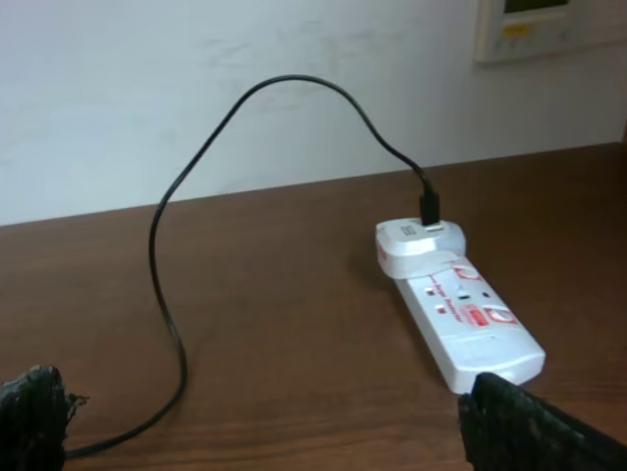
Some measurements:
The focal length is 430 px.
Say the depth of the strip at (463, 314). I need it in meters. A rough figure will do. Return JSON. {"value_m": 0.33}
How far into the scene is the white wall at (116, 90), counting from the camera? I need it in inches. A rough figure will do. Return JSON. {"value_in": 21}
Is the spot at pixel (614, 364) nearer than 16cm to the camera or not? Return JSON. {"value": false}
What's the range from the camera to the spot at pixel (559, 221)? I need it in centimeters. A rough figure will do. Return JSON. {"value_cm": 49}
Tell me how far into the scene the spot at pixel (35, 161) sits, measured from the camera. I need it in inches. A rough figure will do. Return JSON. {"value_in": 21}
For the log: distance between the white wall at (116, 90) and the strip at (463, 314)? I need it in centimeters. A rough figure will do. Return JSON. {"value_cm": 48}
